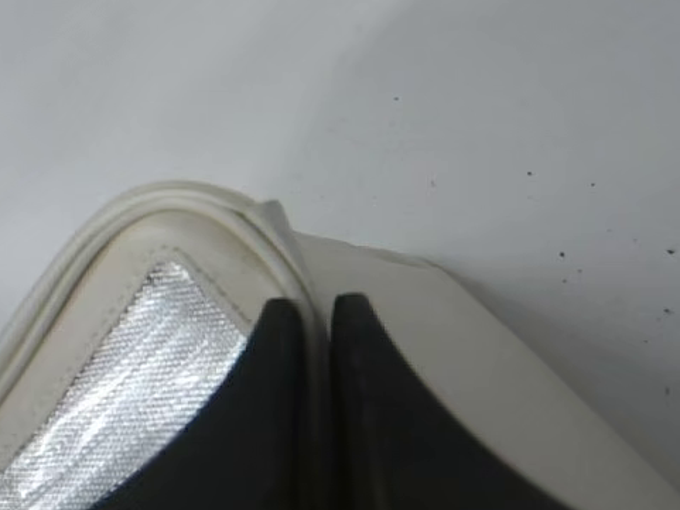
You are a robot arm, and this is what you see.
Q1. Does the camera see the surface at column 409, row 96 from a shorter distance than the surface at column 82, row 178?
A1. yes

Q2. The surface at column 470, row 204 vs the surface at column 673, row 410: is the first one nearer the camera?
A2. no

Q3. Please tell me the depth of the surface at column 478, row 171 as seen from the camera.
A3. 229 mm

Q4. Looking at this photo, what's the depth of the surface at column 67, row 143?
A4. 338 mm

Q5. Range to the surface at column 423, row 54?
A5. 247 mm

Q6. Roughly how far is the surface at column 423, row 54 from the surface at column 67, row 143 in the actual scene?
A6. 189 mm

